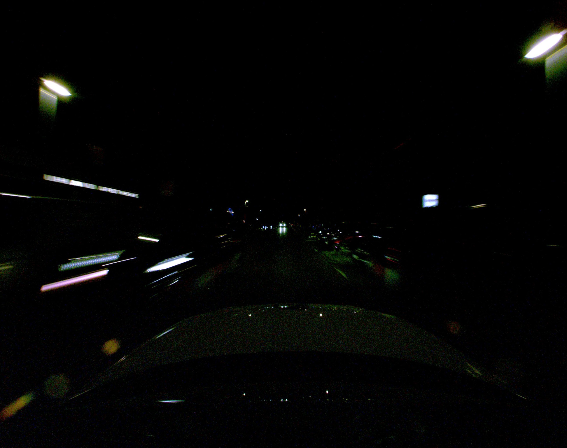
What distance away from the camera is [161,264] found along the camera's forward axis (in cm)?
346

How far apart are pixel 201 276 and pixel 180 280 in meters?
0.35

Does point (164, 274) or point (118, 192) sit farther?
point (118, 192)

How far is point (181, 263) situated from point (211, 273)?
73 centimetres

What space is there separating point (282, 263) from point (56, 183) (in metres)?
12.7

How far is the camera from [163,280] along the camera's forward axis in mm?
3323

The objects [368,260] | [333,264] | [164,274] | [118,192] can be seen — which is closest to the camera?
[164,274]

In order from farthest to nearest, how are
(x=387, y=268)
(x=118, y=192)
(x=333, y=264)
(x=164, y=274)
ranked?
1. (x=118, y=192)
2. (x=333, y=264)
3. (x=387, y=268)
4. (x=164, y=274)

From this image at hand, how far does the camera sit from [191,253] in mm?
3876

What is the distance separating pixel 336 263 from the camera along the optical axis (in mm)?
7993

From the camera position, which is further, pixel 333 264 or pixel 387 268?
pixel 333 264

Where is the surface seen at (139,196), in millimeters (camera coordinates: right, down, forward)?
(-11992, -2058, 17242)

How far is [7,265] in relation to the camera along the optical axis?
9.50 ft

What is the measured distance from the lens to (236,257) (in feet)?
20.0

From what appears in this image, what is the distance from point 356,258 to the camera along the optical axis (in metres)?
6.76

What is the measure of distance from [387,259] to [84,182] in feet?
54.4

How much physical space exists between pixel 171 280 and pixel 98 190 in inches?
573

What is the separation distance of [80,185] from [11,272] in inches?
500

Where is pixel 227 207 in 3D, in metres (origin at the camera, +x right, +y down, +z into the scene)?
(-9.54, -2.39, 33.93)

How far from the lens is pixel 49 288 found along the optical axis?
3.40 m

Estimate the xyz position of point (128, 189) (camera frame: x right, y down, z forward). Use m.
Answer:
(-11.90, -2.46, 15.88)

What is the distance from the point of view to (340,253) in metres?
9.83

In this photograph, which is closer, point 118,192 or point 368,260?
point 368,260
